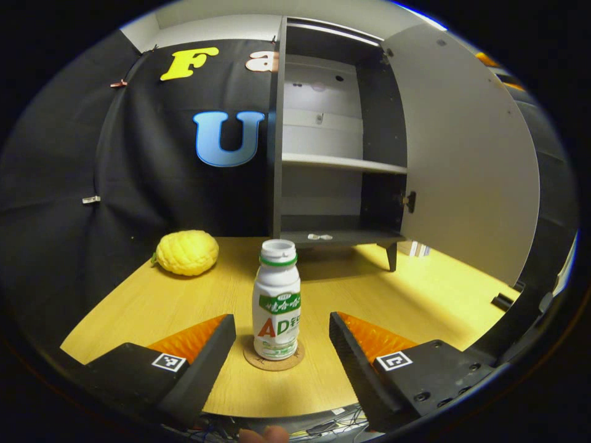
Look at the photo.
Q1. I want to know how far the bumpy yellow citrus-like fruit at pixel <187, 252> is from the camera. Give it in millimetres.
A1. 408 mm

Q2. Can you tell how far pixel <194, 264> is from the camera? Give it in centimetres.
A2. 41.7 cm

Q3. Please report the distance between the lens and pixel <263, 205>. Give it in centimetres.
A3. 72.2 cm

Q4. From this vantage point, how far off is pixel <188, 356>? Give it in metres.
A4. 0.071 m

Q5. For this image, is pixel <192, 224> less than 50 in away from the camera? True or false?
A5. true

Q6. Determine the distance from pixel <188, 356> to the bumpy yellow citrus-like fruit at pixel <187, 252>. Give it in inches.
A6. 15.3 in

